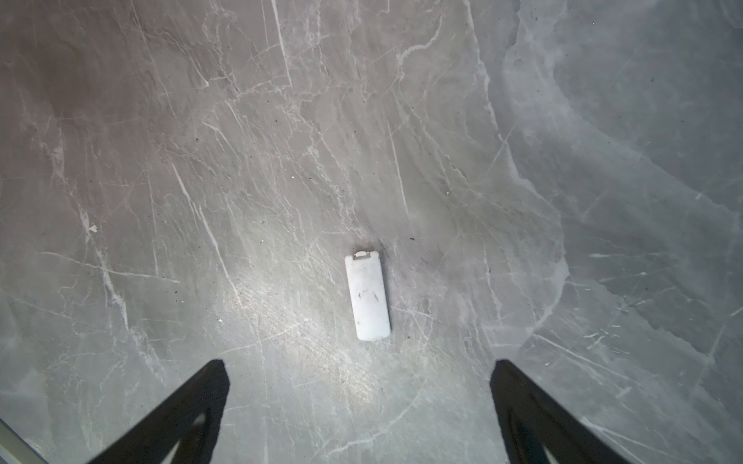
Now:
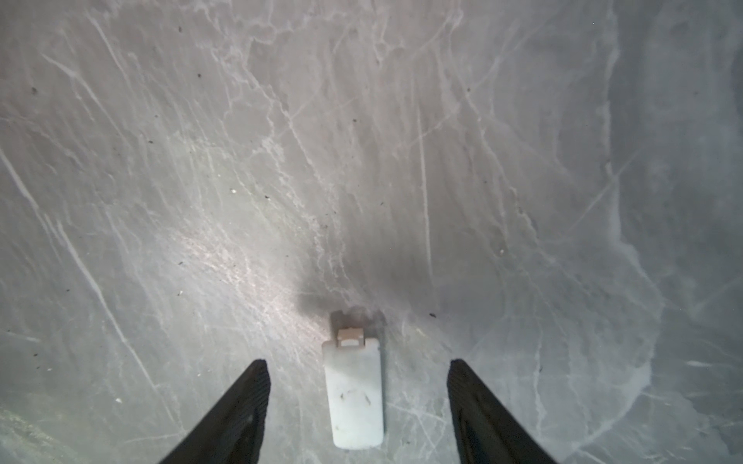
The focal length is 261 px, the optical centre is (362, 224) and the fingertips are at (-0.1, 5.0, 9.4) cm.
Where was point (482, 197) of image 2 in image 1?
[430, 162]
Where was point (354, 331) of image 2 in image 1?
[364, 251]
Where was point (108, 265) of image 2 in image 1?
[223, 229]
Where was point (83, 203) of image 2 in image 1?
[213, 194]
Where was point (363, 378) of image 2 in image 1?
[372, 280]
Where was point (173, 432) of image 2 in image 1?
[252, 343]
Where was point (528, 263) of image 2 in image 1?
[465, 198]
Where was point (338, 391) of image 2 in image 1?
[357, 291]
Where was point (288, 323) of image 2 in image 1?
[324, 254]
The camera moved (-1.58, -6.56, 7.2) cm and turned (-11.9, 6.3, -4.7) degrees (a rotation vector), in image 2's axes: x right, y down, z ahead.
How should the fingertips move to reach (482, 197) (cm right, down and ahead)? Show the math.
Match in image 1: (430, 162)
Lens distortion: small
With the camera's turn undone = (430, 162) rotated by (11.9, -6.3, 4.7) degrees = (411, 108)
Parallax in y = 108 - 197 = -89 px
Pixels from centre = 108 - 224 = -116 px
Depth = (focal length × move down - pixels from centre × move ahead) / parallax = (261 × (-6.56) - (-116) × 7.2) / (-89) = (-1712.16 - (-835.2)) / (-89) = -876.96 / (-89) = 9.9 cm
Right of the camera = (x - centre x) × depth / focal length = (482 - 362) × 9.9 / 261 = 4.6 cm
Down from the camera = (y - centre y) × depth / focal length = (197 - 224) × 9.9 / 261 = -1.0 cm
Offset = (right, down, depth) - fingertips = (4.6, -1.0, 9.9) - (-0.1, 5.0, 9.4) = (4.7, -6.0, 0.5) cm
Would closing now pinch that exact spot? no
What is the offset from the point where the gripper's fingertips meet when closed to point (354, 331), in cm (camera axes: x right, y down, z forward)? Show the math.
Match in image 1: (364, 251)
Lens distortion: small
With the camera's turn undone = (364, 251) rotated by (11.9, -6.3, 4.7) degrees = (335, 195)
Parallax in y = 195 - 331 = -136 px
Pixels from centre = 195 - 224 = -29 px
Depth = (focal length × move down - pixels from centre × move ahead) / parallax = (261 × (-6.56) - (-29) × 7.2) / (-136) = (-1712.16 - (-208.8)) / (-136) = -1503.36 / (-136) = 11.1 cm
Right of the camera ≈ -0.4 cm
Down from the camera ≈ 4.2 cm
Offset = (right, down, depth) - fingertips = (-0.4, 4.2, 11.1) - (-0.1, 5.0, 9.4) = (-0.3, -0.8, 1.7) cm
Would closing now pinch that exact spot? no
